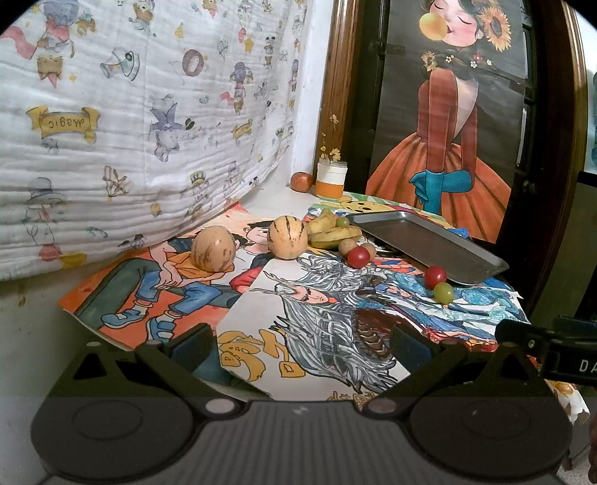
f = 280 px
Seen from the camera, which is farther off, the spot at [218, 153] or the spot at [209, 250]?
the spot at [218, 153]
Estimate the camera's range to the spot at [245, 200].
about 0.552 m
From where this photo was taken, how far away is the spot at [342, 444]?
about 0.044 m
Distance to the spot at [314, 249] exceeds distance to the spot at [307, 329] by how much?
about 0.168 m
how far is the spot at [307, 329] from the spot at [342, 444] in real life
about 0.171 m
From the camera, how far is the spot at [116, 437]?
about 0.039 m
